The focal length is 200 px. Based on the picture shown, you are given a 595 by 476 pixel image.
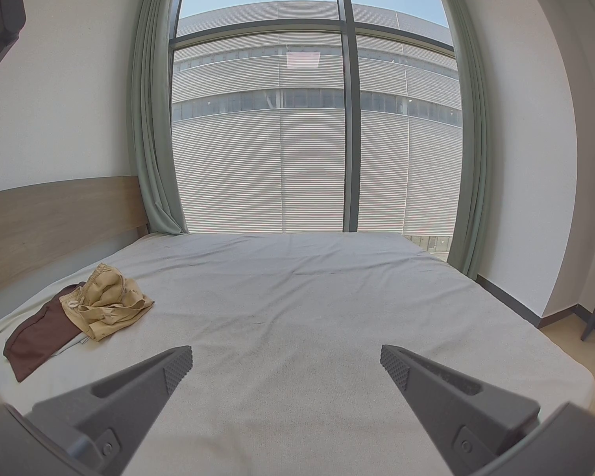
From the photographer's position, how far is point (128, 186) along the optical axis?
1188 millimetres

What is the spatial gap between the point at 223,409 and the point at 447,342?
522 millimetres

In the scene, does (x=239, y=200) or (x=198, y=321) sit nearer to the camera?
(x=198, y=321)

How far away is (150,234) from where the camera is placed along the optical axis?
1335 millimetres

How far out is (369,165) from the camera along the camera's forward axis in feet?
4.568

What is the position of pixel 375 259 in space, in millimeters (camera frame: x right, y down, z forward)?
(379, 102, 955)

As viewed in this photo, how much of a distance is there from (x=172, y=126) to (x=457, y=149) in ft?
7.458

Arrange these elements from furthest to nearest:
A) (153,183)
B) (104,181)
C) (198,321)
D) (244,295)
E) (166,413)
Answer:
(153,183), (104,181), (244,295), (198,321), (166,413)

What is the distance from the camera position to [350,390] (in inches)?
12.46

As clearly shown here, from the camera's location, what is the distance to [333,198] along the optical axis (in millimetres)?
1555

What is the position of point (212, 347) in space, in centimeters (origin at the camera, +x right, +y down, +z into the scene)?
(-19.8, 25.7, 41.7)

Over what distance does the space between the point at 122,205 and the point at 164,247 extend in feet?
1.655

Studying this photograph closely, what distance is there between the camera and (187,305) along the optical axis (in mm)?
576

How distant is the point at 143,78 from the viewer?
1.029 metres

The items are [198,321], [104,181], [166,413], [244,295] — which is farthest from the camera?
[104,181]

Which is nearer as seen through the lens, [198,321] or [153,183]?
[198,321]

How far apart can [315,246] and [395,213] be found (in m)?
0.765

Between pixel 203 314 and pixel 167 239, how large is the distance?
38.27 inches

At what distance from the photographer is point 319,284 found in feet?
2.374

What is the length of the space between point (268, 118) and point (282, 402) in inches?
63.24

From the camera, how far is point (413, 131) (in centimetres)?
132.8

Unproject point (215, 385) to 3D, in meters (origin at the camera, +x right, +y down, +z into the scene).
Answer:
(-0.157, 0.286, 0.321)

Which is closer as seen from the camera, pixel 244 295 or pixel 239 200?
pixel 244 295
